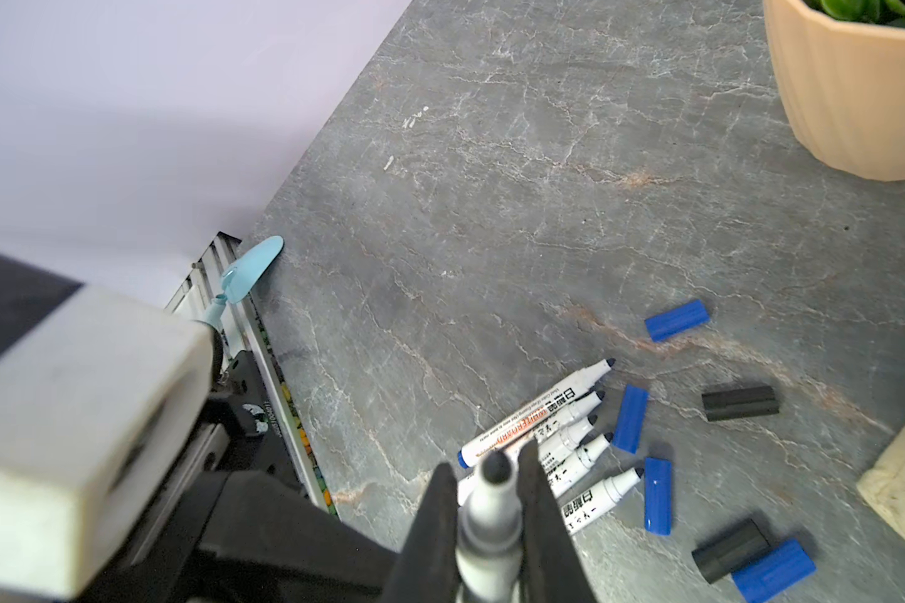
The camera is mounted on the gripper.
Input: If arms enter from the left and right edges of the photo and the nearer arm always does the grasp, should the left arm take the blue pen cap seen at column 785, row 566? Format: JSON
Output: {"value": "no"}
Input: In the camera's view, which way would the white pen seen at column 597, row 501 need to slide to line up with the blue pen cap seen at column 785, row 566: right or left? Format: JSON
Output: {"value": "right"}
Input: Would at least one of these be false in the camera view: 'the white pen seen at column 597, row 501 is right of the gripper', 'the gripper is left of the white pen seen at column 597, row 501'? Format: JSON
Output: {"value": "no"}
